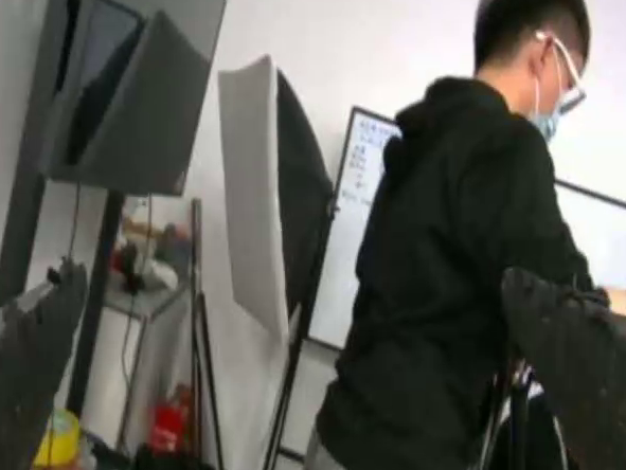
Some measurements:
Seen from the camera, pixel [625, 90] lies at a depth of 278.9 centimeters.
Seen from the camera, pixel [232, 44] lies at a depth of 266.4 centimeters.
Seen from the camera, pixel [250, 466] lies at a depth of 270.3 centimeters.
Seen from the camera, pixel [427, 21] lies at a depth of 272.4 centimeters.
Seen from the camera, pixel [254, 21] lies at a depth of 266.5 centimeters.
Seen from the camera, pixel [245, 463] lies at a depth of 269.9 centimeters.
